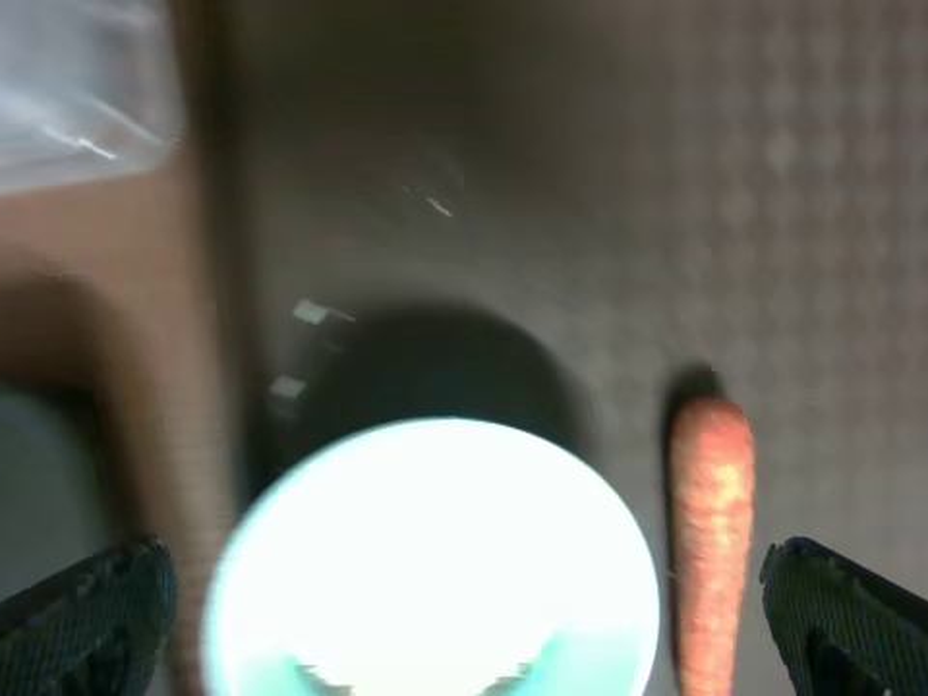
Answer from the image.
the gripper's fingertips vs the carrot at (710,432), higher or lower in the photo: lower
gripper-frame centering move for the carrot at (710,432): 7.9 centimetres to the right, 4.2 centimetres down
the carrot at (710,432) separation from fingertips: 13.4 centimetres
